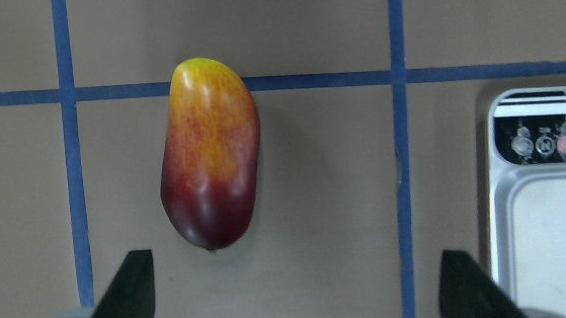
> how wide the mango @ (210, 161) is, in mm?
roughly 64 millimeters
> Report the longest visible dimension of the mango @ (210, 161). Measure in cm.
roughly 13 centimeters
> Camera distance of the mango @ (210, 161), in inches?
roughly 12 inches
